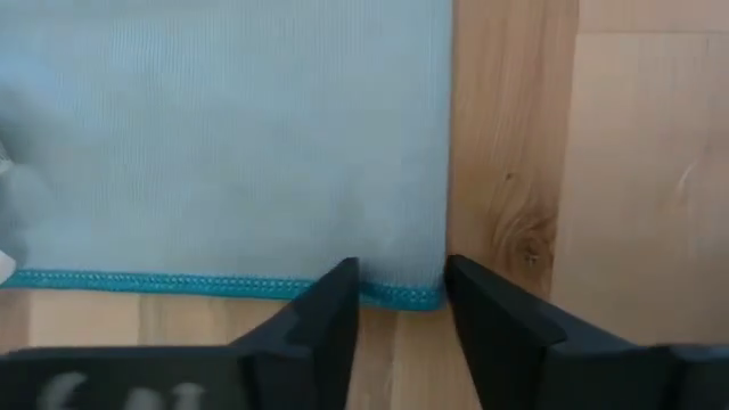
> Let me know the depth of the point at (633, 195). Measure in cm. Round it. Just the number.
10
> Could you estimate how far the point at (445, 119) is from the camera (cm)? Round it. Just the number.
10
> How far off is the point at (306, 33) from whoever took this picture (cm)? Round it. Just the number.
11
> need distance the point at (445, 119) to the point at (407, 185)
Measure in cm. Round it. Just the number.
2
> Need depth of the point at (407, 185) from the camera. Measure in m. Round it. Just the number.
0.10
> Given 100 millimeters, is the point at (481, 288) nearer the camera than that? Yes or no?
yes
